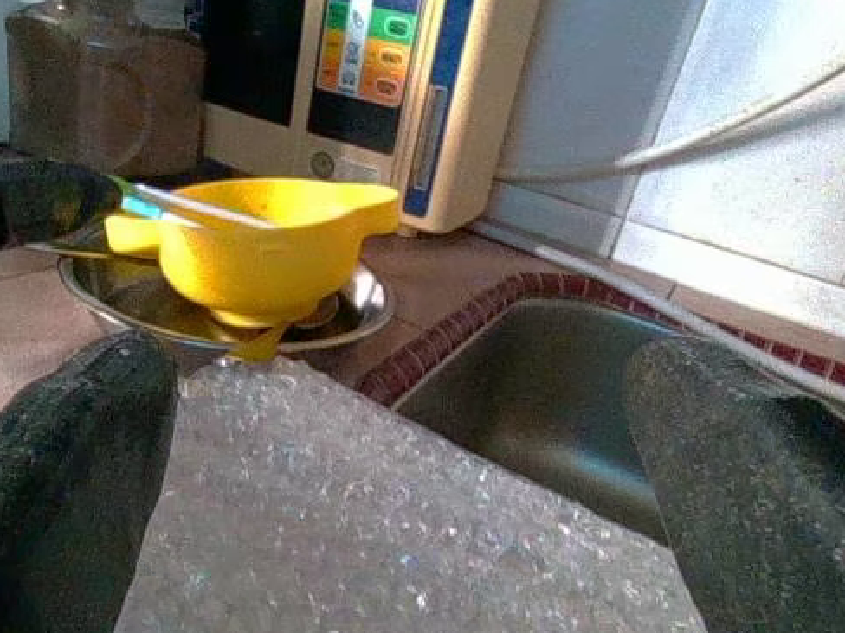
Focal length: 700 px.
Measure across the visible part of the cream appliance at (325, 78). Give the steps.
Actual size ~ 22.9 cm
Endpoints: (208, 78), (518, 78)
Size in the image = 518 - 208 = 310 px
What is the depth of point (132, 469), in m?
0.08
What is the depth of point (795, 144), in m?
0.50
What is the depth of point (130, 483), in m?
0.08
